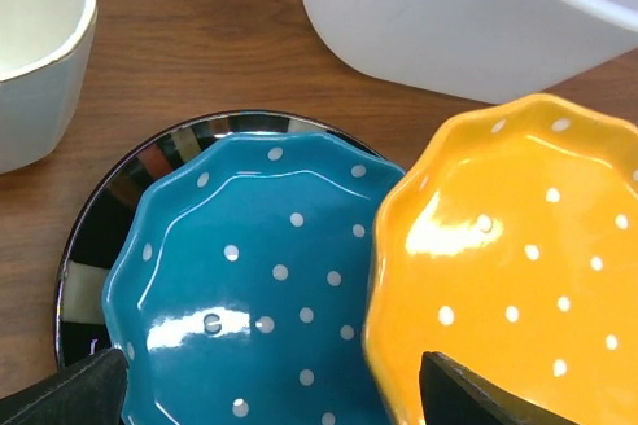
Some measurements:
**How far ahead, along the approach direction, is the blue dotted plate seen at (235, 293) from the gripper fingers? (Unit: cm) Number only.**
7.8

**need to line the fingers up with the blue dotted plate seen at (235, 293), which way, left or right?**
left

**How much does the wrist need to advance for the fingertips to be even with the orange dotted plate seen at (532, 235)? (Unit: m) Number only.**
0.084

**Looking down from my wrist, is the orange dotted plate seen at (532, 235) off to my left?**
No

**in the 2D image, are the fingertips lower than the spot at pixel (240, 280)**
Yes

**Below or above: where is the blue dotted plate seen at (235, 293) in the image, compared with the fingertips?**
Above

